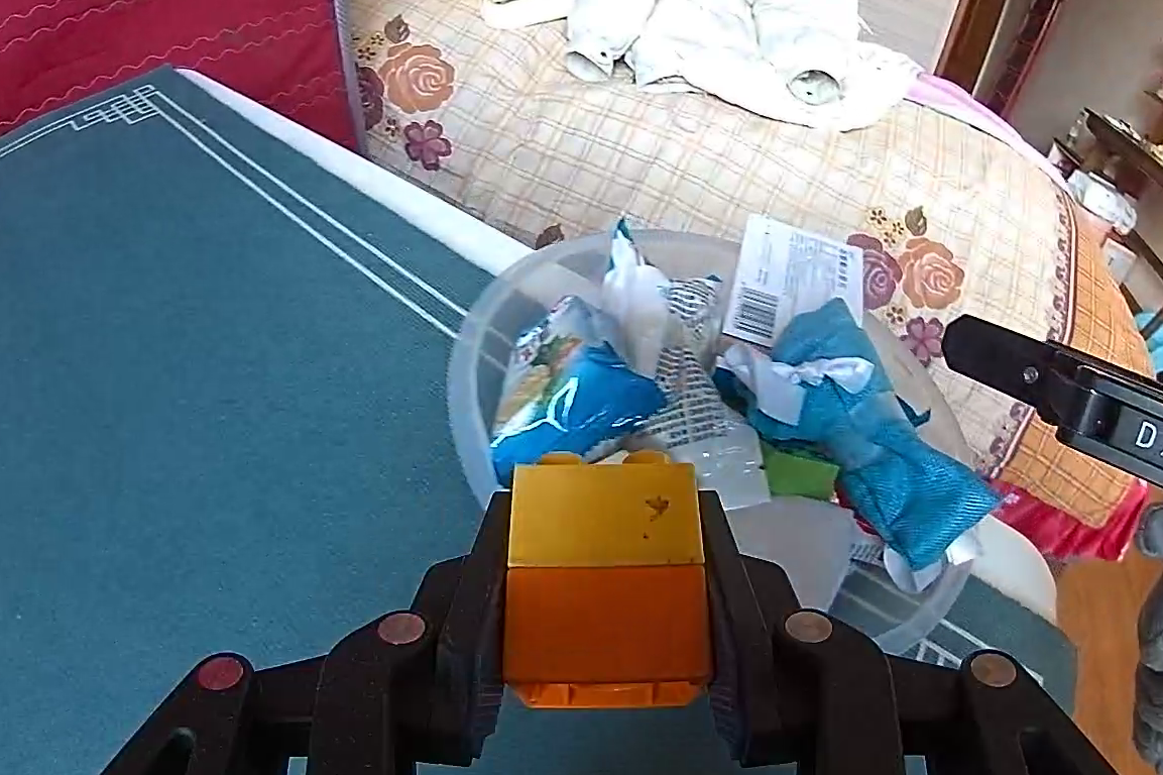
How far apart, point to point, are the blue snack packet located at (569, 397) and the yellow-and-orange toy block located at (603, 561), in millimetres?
83 mm
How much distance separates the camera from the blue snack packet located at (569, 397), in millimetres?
176 mm
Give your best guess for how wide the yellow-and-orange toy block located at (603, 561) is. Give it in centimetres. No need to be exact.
3 cm
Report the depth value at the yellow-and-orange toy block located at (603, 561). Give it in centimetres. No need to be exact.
10 cm
